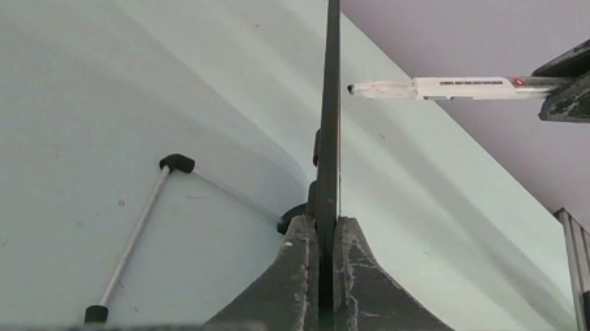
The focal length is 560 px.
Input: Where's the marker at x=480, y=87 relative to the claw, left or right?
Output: Right, as far as I can tell.
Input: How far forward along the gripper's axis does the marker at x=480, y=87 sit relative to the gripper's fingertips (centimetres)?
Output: 11.2 centimetres in the pointing direction.
